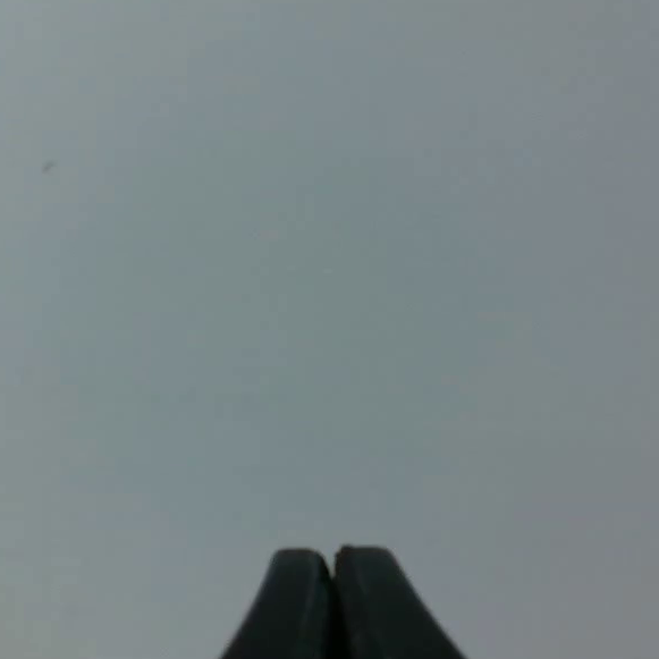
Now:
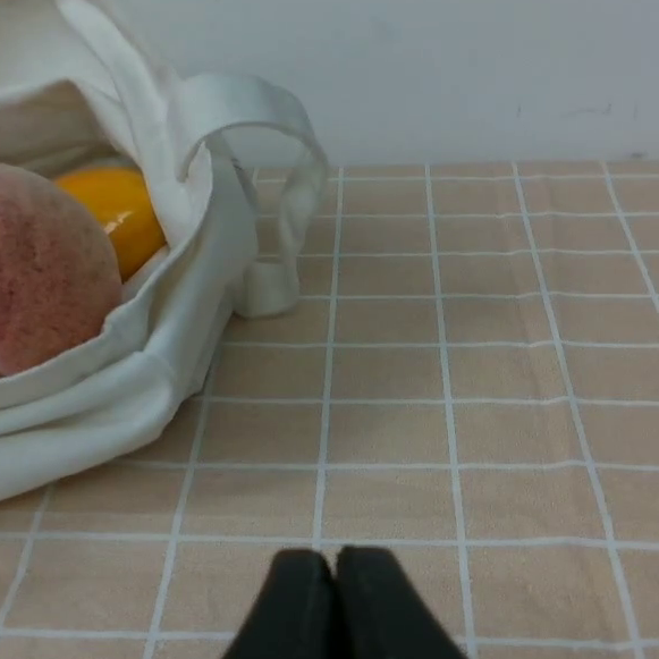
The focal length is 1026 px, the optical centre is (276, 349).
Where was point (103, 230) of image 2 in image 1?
out of view
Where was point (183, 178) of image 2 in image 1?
out of view
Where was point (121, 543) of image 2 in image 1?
out of view
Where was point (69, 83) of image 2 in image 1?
out of view
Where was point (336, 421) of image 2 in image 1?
out of view
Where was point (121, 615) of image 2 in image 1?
out of view
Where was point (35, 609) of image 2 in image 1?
out of view
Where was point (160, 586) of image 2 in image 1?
out of view
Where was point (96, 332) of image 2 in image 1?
out of view
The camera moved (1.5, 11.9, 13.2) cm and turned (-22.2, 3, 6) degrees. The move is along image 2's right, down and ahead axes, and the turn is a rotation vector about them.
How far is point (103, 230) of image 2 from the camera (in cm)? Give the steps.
Same point in image 1: out of view, so can't triangulate
Depth ≈ 36.5 cm
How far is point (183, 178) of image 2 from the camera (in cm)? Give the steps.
Same point in image 1: out of view, so can't triangulate
Depth ≈ 37.3 cm
